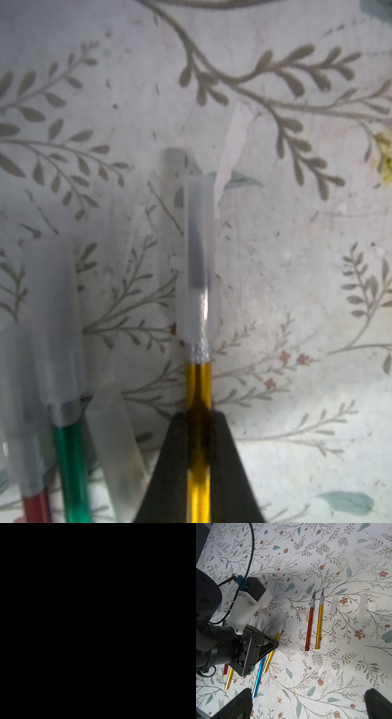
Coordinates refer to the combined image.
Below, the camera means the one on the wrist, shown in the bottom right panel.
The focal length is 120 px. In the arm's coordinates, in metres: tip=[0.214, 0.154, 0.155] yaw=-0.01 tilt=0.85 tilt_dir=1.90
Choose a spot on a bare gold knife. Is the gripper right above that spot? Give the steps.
Bare gold knife: pixel (319, 626)
Where the gripper would land: (338, 681)
Offset right in the picture ≈ -0.033 m
Offset up in the picture ≈ 0.102 m
Picture right, in the arm's axes = (cos(yaw), sin(yaw)) = (cos(-0.01), sin(-0.01)) = (1.000, -0.010)
Picture up, in the arm's axes = (-sin(yaw), cos(yaw)) = (0.010, 1.000)
Move = offset right · picture right + offset up · picture up = -0.033 · (1.000, -0.010) + 0.102 · (0.010, 1.000) = (-0.032, 0.102) m
Goal = tip + move = (0.214, 0.154) + (-0.032, 0.102) = (0.182, 0.256) m
Distance to move = √((-0.032)² + 0.102²) = 0.107 m
Lined up (within 0.02 m)? 0.107 ≥ 0.02, so no
